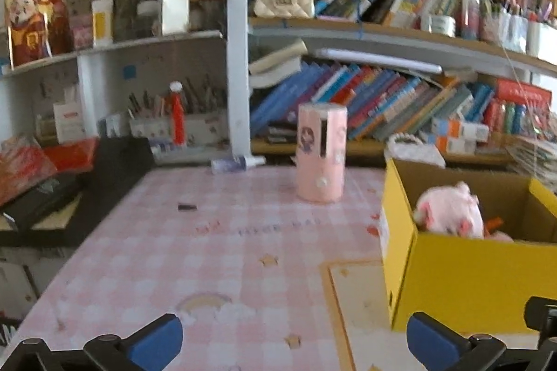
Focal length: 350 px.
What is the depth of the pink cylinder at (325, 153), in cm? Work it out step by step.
Actual size ~ 8.4 cm
Opposite edges: (296, 152), (345, 154)
Size in the image = sqrt((345 - 296)**2 + (154 - 152)**2) = 49 px
Distance = focal length * actual size / size in the image = 350 * 8.4 / 49 = 60.0 cm
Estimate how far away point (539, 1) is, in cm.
62.7
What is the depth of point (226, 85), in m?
0.902
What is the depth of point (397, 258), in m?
0.349
